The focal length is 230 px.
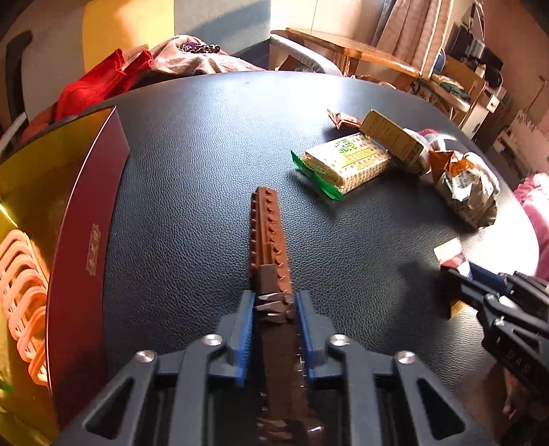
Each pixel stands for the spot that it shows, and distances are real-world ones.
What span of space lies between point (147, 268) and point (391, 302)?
0.172 m

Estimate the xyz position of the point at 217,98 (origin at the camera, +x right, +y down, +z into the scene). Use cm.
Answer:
(-8.0, -17.6, 27.5)

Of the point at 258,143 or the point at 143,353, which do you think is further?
the point at 258,143

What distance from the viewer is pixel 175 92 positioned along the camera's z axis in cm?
28.4

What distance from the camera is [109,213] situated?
14.2 centimetres

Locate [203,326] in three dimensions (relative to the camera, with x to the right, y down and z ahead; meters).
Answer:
(-0.042, 0.060, 0.117)

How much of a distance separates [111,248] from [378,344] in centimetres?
20.0

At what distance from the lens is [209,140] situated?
8.46 inches

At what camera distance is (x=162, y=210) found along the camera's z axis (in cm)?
16.0

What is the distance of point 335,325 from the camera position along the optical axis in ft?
0.413

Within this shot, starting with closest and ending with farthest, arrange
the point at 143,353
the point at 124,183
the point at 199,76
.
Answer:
the point at 143,353 < the point at 124,183 < the point at 199,76

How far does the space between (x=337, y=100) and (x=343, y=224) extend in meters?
0.252

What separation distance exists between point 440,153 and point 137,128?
0.365m

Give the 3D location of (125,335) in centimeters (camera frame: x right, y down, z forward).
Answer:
(-9.3, 6.8, 10.4)

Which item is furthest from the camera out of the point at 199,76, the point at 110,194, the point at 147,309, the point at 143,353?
the point at 199,76

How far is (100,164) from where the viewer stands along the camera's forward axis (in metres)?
0.126

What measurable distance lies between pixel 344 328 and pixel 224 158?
0.172 m

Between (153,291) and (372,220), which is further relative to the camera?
(372,220)

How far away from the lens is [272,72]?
0.362m

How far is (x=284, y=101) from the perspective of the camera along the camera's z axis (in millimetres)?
285

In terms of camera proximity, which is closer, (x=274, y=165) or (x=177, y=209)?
(x=177, y=209)

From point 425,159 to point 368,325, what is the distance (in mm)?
203

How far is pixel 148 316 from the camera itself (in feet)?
0.374
